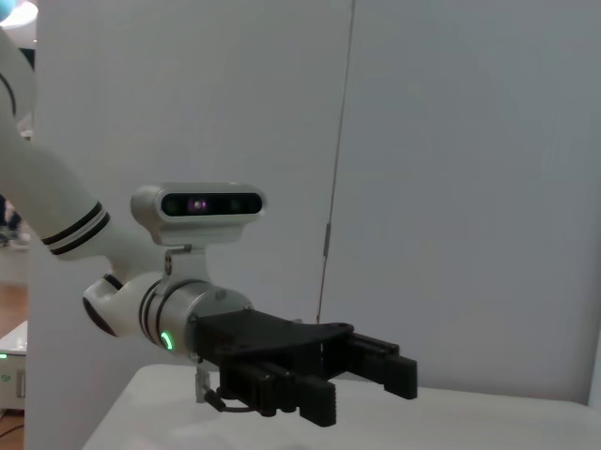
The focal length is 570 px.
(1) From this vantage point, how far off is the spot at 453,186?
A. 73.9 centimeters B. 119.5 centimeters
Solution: A. 73.9 centimeters
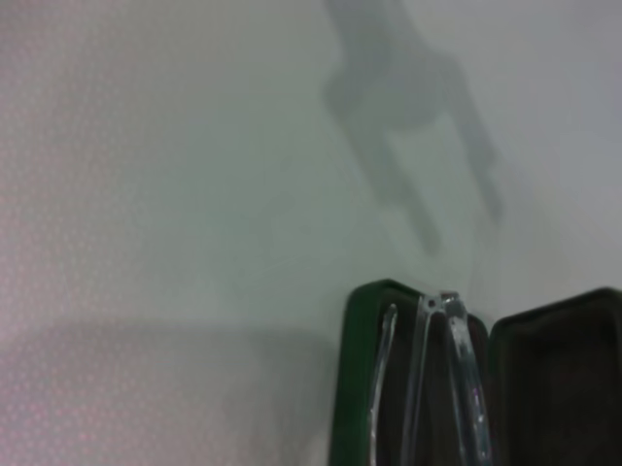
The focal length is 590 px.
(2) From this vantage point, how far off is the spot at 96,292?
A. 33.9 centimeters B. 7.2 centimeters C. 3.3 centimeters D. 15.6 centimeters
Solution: D. 15.6 centimeters
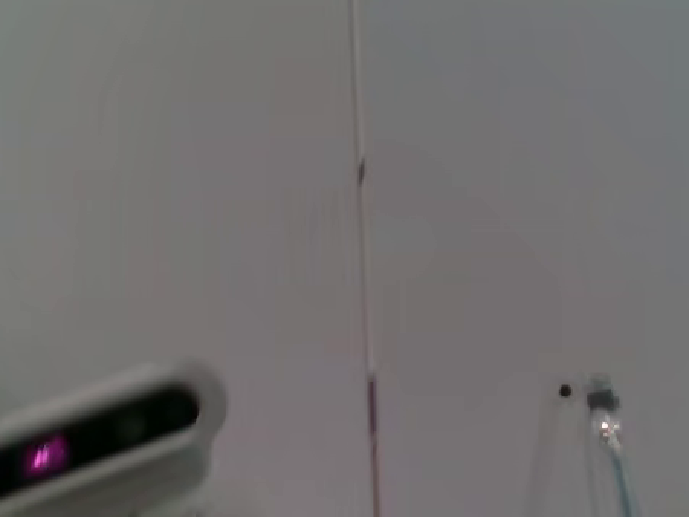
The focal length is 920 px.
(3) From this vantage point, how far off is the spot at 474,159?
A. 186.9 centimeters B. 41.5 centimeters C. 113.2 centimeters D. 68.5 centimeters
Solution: D. 68.5 centimeters
